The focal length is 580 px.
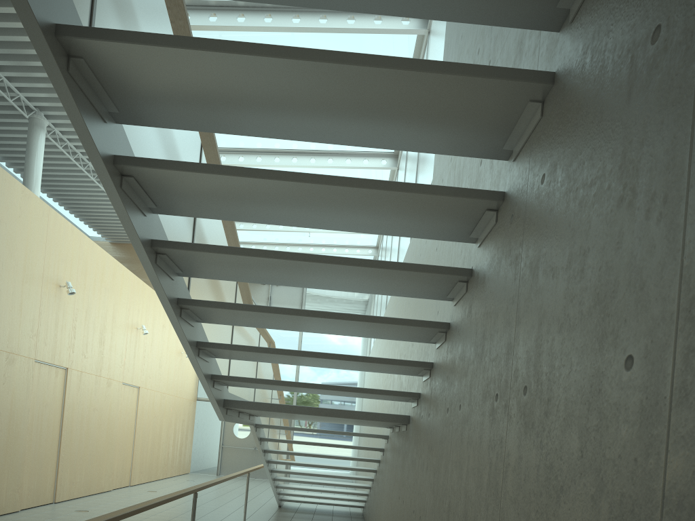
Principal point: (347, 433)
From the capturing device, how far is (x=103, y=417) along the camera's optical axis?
10084 mm

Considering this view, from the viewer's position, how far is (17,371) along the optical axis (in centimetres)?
733

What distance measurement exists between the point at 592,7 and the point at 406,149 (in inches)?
32.6

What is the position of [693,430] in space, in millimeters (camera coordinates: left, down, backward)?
(-545, -4, -909)

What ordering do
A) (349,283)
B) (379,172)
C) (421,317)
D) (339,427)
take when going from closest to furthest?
(349,283) → (421,317) → (379,172) → (339,427)

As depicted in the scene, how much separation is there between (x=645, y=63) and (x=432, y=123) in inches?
37.9

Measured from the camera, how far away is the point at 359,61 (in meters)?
1.74

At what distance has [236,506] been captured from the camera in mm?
10140

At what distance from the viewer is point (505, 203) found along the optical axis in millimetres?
2214

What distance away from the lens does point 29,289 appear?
7419mm

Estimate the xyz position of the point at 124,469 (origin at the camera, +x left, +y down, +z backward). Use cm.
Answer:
(440, 73, -1139)

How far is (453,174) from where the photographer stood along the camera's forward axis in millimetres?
3531

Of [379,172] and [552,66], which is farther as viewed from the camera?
[379,172]

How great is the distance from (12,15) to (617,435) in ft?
24.4

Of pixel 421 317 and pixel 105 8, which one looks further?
pixel 421 317

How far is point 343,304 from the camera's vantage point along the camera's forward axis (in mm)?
16530

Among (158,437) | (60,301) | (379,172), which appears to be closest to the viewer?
(60,301)

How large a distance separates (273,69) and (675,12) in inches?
45.8

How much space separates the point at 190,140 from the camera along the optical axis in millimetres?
3230

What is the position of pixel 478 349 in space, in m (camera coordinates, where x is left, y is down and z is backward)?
(-0.56, -0.35, -2.45)

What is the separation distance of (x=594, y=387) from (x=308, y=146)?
946 cm

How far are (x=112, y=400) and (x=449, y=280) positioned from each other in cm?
896

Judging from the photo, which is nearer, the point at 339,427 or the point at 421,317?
the point at 421,317
